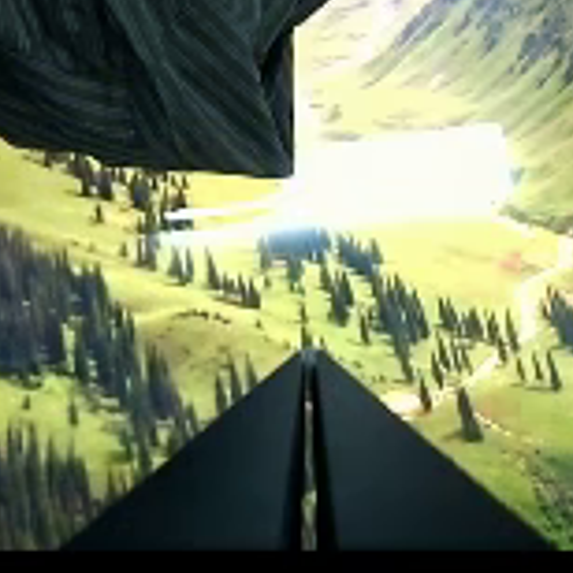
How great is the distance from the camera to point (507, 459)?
486 millimetres

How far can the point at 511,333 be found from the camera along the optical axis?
0.52 m

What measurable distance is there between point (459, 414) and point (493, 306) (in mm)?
72

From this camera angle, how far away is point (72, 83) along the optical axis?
17.54 inches

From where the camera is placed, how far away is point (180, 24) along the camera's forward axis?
44.0cm

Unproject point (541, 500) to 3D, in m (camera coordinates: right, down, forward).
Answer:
(0.135, 0.113, 0.478)

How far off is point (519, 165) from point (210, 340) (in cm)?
23.9

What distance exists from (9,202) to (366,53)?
0.837 ft

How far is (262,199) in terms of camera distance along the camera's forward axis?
53.3 cm

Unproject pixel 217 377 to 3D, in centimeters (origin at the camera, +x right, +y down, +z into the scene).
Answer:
(-3.6, 4.8, 47.6)

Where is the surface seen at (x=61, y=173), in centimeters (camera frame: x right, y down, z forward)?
(-12.5, -6.3, 49.5)

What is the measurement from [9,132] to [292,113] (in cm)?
15.9

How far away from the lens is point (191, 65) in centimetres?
45.0

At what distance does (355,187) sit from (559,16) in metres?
0.21

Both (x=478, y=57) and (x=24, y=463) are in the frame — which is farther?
(x=478, y=57)

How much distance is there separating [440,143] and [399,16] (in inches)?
3.89

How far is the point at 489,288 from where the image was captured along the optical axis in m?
0.53

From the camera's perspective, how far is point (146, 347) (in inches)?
18.65

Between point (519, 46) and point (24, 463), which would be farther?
point (519, 46)

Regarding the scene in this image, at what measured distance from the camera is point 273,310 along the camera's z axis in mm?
506
